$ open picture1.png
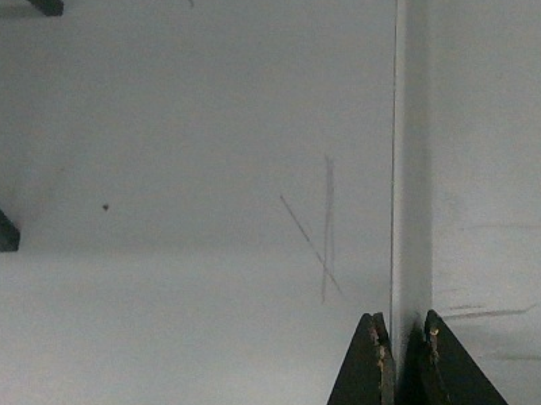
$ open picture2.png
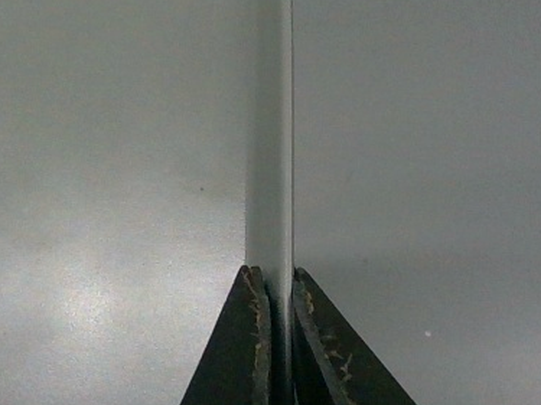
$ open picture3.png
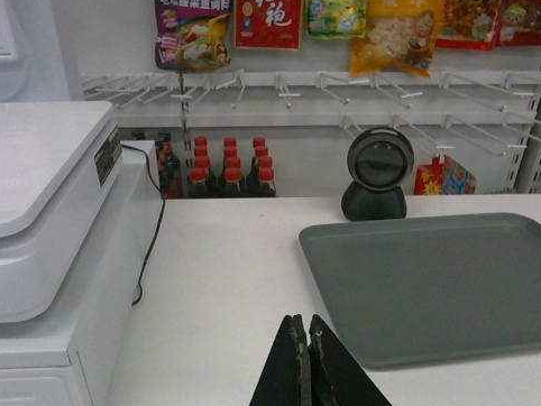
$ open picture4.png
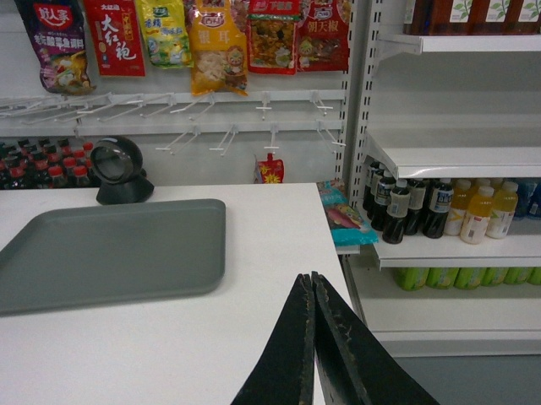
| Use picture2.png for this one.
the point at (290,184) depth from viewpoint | 11.3 cm. |
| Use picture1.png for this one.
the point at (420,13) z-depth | 12.1 cm. |
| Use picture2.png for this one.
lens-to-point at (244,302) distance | 8.8 cm. |
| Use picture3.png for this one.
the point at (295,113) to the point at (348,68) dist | 15.9 cm. |
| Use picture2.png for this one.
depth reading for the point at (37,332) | 10.8 cm. |
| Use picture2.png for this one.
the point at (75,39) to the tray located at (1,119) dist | 2.5 cm. |
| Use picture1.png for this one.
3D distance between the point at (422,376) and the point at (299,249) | 91.7 cm. |
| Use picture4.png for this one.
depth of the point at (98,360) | 38.0 cm. |
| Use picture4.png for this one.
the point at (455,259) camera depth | 101.6 cm. |
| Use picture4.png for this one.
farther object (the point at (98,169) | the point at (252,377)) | The point at (98,169). |
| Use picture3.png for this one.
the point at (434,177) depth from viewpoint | 115.8 cm. |
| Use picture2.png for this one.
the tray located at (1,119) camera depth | 12.4 cm. |
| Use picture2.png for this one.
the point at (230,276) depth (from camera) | 10.9 cm. |
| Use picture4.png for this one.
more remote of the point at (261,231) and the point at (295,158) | The point at (295,158). |
